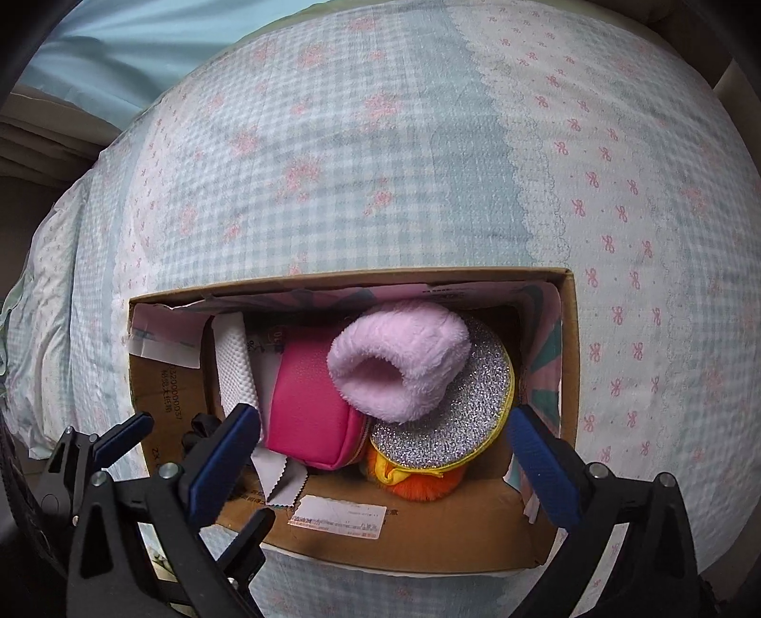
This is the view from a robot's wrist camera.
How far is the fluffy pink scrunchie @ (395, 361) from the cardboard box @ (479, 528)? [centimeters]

13 cm

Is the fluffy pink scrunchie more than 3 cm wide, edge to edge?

yep

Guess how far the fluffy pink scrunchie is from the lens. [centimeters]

13 cm

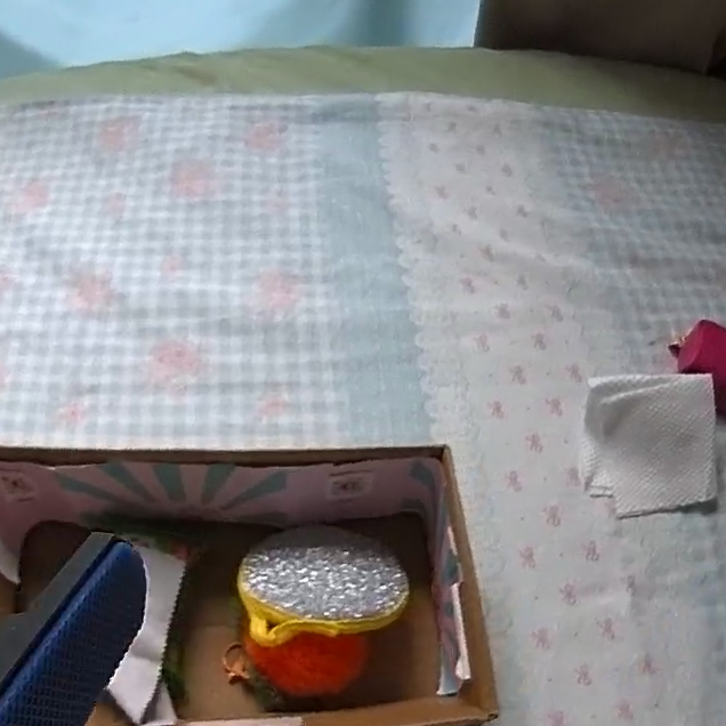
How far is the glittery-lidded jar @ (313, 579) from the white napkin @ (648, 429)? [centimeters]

28 cm

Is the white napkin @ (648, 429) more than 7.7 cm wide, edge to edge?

yep

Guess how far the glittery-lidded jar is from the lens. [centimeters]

40 cm

